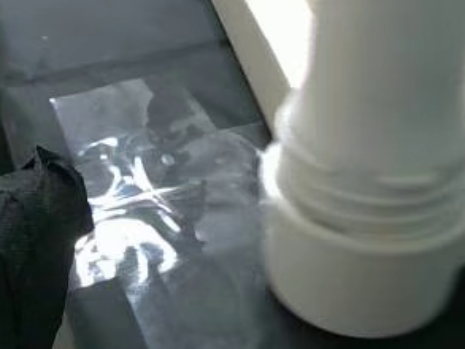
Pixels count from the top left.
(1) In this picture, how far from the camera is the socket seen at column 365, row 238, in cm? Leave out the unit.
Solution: 16.0
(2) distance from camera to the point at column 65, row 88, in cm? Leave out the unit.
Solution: 27.8
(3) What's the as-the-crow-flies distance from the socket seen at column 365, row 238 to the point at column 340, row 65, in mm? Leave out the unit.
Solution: 44
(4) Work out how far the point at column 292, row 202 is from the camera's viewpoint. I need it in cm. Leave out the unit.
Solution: 17.1
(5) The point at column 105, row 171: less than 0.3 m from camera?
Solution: yes
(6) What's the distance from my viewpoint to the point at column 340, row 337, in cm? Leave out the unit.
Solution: 17.4
